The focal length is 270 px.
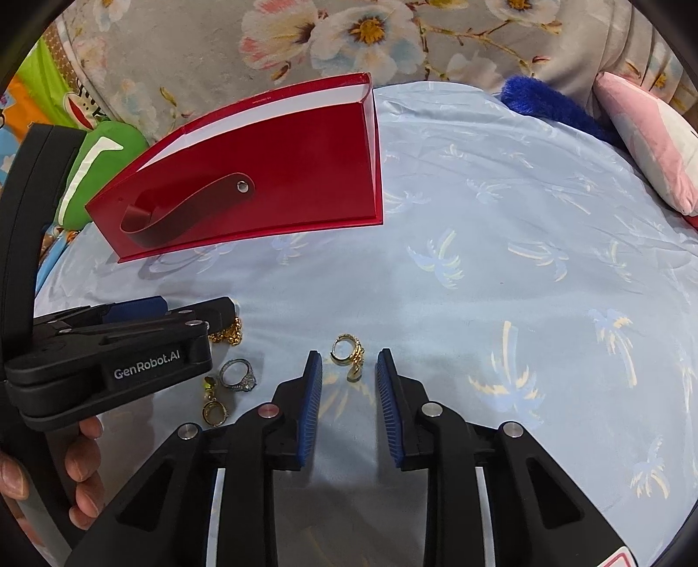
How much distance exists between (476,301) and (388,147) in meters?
0.240

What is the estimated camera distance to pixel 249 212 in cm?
20.0

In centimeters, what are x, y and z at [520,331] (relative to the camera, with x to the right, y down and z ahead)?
(9.2, 2.1, 12.5)

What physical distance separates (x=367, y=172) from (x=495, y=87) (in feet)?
1.640

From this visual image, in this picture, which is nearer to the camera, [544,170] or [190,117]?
[544,170]

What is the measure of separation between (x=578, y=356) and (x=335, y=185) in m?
0.191

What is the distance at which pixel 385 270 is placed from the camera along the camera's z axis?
0.549 ft

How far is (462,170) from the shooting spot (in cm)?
23.9

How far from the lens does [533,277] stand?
145mm

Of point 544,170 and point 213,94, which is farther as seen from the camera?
point 213,94

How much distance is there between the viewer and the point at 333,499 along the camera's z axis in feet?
0.294

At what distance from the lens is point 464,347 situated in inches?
4.98

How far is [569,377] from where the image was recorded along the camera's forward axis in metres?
0.101

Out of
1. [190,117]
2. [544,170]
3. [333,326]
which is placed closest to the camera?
[333,326]

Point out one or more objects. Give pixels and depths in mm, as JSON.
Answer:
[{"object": "blue sheet", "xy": [502, 244], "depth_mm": 167}]

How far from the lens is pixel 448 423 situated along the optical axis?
0.229ft

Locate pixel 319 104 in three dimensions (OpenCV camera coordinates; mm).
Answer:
(-45, -274, 321)

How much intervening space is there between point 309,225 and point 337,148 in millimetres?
70
